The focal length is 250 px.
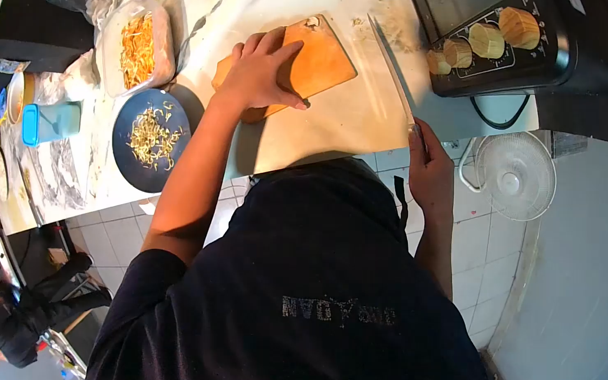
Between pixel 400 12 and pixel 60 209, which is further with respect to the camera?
pixel 60 209

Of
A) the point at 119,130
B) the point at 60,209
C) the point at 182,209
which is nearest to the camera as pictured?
the point at 182,209

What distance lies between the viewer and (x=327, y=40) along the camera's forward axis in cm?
37.8

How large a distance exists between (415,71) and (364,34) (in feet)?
0.376

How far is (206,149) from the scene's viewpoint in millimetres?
308

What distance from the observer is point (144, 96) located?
390 mm

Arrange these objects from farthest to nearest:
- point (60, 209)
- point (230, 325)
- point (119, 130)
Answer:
1. point (60, 209)
2. point (119, 130)
3. point (230, 325)

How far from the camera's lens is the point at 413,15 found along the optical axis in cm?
36.4

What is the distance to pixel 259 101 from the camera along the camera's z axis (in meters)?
0.335

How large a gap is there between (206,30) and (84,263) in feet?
8.230

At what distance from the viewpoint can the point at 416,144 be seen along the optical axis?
34.0 cm

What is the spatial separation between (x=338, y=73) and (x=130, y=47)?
421mm

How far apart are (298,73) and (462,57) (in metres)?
0.263

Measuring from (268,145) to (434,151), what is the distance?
0.915 ft

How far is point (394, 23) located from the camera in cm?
37.4

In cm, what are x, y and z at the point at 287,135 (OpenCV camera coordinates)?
(-2.8, -9.5, 43.9)

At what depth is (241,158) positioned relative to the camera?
0.454 m

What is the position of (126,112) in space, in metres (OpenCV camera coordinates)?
(-0.348, -0.157, 0.392)

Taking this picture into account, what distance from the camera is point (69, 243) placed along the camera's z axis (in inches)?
62.55

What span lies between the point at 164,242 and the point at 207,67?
1.053 feet

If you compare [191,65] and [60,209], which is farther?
[60,209]

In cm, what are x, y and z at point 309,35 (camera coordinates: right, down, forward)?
(1.4, -26.5, 37.6)

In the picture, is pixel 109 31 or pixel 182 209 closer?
pixel 182 209
